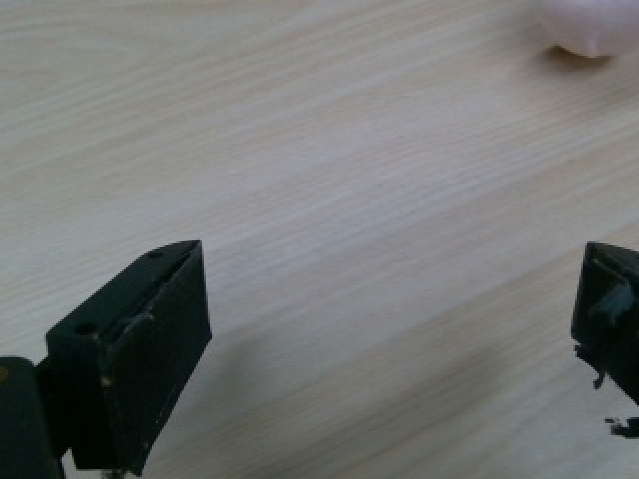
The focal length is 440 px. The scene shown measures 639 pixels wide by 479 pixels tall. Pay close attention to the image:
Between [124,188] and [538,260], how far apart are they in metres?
0.13

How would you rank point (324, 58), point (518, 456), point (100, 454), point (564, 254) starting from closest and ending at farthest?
point (100, 454)
point (518, 456)
point (564, 254)
point (324, 58)

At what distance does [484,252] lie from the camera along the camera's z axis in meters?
0.13

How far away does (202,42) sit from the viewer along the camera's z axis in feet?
0.53

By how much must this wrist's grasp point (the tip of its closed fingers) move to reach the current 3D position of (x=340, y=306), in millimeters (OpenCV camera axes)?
(-12, 11, 7)

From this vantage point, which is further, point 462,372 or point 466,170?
point 466,170

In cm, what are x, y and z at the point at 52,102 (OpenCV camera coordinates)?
(-8.8, -4.6, 15.0)

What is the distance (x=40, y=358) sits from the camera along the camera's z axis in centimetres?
11.6

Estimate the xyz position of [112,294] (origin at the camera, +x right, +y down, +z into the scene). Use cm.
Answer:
(-3.3, 0.9, 7.3)

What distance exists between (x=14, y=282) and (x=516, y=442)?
140mm

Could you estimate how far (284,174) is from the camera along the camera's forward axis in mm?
138

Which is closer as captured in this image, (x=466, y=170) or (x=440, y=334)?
(x=440, y=334)

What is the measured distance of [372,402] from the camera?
0.11 meters

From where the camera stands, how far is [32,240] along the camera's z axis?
130 millimetres

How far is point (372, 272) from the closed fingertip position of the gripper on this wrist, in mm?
11

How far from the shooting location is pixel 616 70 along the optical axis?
159 mm

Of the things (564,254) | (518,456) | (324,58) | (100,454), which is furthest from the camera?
(324,58)

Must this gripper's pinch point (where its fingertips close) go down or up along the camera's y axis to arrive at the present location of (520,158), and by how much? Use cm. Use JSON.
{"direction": "up", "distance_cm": 3.5}

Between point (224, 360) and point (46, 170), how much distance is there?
0.273ft

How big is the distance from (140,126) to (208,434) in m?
0.10

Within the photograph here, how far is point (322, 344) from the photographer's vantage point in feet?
0.38

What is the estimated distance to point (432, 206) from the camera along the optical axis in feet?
0.43

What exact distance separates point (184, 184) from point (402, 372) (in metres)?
0.09

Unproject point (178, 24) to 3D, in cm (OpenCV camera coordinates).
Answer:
(-5.2, -8.0, 16.4)

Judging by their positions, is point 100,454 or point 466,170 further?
point 466,170

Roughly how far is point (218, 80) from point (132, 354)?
112 millimetres

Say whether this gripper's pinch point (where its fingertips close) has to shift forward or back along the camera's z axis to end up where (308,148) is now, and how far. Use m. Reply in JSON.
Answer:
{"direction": "forward", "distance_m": 0.029}
